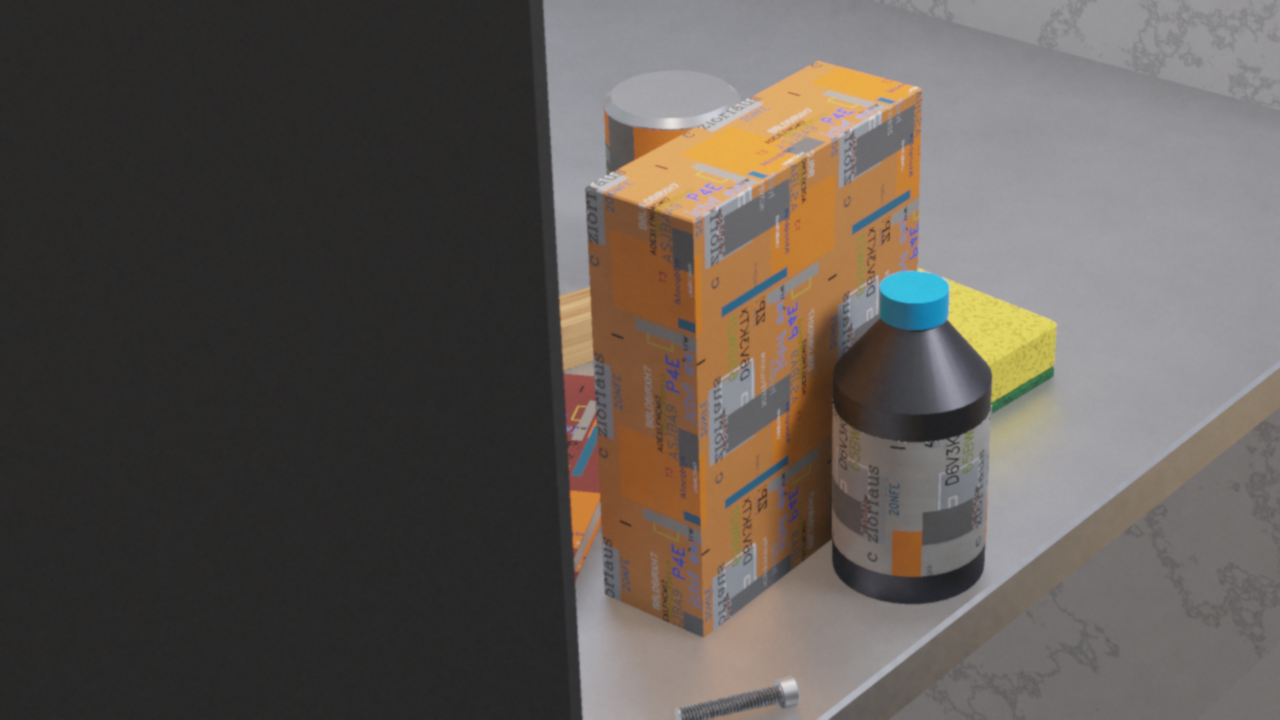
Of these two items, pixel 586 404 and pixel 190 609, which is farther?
pixel 586 404

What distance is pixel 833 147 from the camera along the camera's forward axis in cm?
104.9

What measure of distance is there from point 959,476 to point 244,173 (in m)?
0.483

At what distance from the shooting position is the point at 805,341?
1.077 metres

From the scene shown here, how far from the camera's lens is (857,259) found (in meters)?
1.091

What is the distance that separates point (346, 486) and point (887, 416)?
0.396 metres

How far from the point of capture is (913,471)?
106.6 centimetres

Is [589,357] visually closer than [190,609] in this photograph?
No

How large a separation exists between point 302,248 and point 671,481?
402 mm

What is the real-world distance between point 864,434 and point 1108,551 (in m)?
0.780

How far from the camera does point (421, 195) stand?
651mm

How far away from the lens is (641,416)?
104.9cm

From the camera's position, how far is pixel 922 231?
1425 millimetres

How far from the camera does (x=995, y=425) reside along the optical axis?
48.53 inches

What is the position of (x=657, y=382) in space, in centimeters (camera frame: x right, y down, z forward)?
(0.7, 0.9, 103.4)

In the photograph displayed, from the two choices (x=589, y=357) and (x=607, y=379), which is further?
(x=589, y=357)

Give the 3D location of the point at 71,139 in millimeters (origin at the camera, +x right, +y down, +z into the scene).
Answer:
(-158, -61, 688)

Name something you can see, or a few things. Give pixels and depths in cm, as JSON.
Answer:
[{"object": "box", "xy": [739, 331], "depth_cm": 103.3}, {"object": "bolt", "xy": [744, 701], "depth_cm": 102.9}]
